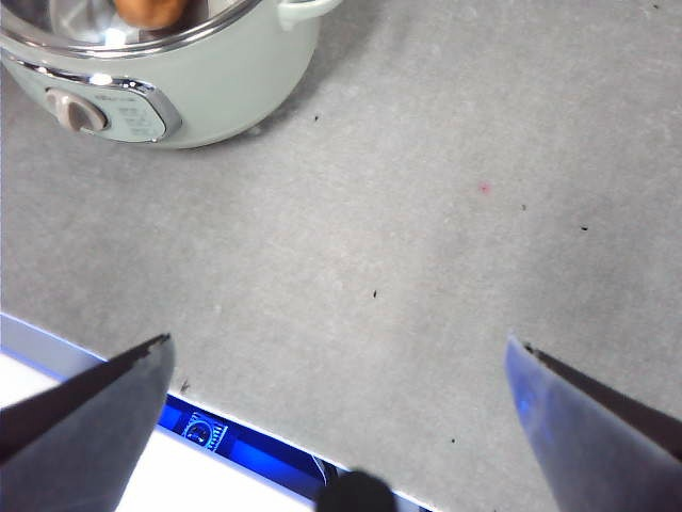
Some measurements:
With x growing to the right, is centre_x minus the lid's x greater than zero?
yes
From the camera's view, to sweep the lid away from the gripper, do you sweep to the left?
yes
